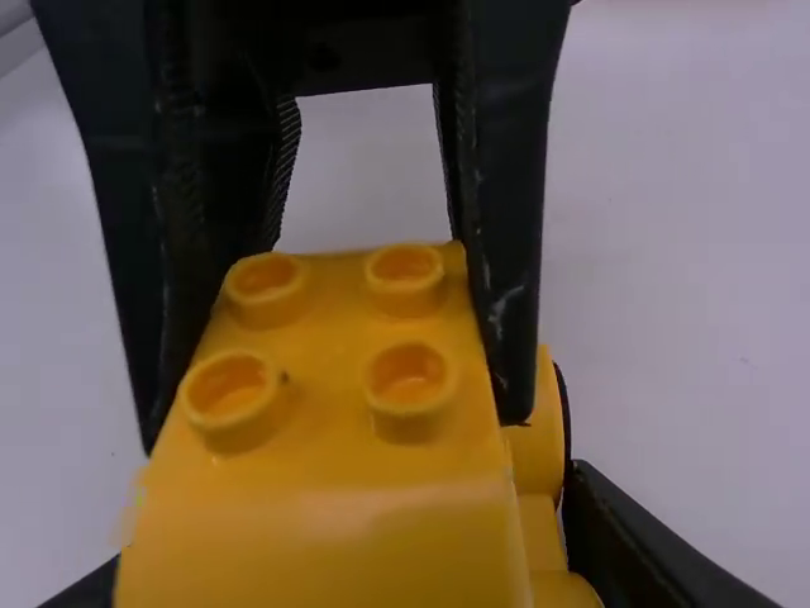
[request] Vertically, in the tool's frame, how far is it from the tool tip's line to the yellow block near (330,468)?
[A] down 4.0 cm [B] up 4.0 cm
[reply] [B] up 4.0 cm
